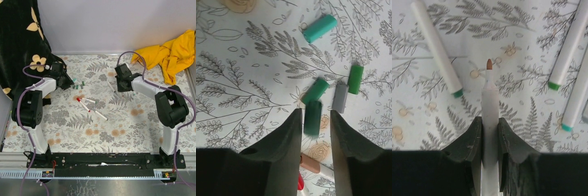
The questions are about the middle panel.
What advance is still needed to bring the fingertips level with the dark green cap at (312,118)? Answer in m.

Around 0.014 m

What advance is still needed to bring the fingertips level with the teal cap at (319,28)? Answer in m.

Around 0.067 m

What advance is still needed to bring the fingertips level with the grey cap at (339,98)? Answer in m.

Around 0.044 m

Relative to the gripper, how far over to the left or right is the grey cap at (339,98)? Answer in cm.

Right by 2.2 cm

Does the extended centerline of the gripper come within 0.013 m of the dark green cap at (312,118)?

No

